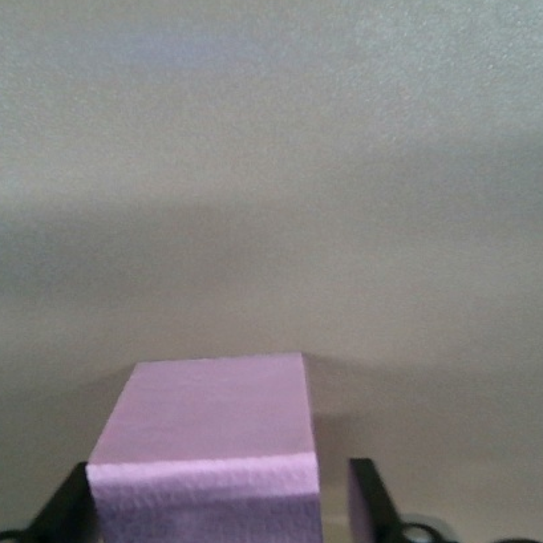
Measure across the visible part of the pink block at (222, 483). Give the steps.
Actual span: about 5.0 cm
Edges: (93, 492), (318, 477)
Span in pixels = sqrt((318 - 93)^2 + (492 - 477)^2) = 225 px
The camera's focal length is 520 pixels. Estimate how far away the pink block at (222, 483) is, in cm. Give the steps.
Depth = focal length * actual span / span in pixels = 520 * 5.0 / 225 = 11.6 cm
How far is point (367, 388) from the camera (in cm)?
18.3
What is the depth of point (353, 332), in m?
0.177
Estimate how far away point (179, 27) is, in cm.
15.2
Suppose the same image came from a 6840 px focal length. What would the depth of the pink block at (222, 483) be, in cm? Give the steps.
Depth = focal length * actual span / span in pixels = 6840 * 5.0 / 225 = 152.0 cm
